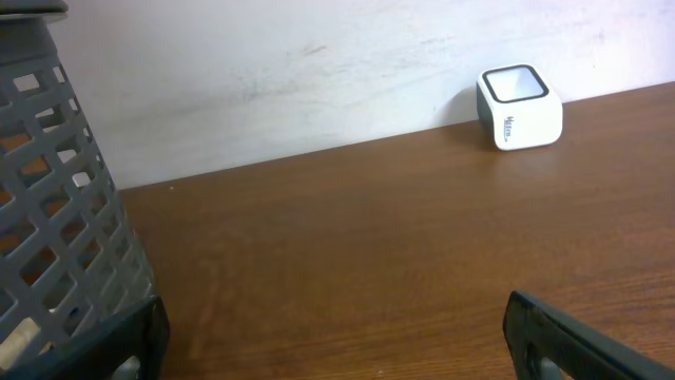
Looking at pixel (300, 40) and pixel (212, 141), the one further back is pixel (212, 141).
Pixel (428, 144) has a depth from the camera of 0.567 m.
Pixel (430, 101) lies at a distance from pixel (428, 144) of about 0.083 m.
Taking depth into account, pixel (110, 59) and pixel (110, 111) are 0.092 m apart.
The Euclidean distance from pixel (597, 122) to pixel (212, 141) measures 0.636 m.
